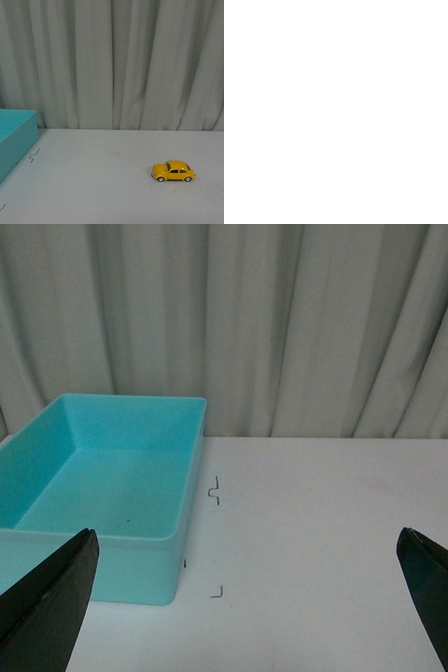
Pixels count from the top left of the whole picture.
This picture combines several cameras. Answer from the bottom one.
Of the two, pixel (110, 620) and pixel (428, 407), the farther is pixel (428, 407).
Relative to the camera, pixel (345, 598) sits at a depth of 39 centimetres.
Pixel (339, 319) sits 55 centimetres from the camera.
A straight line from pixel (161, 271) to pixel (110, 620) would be 44 centimetres long.
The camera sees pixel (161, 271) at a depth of 51 centimetres.
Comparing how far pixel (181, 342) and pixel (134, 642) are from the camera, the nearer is pixel (134, 642).
